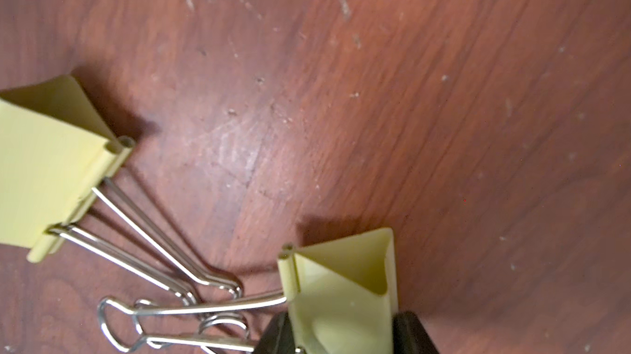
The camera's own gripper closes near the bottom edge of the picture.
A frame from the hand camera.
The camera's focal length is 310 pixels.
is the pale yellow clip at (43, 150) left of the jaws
yep
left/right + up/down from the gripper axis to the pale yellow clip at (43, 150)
0.076 meters left, 0.054 meters up.
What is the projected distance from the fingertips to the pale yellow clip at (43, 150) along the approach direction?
0.006 meters.
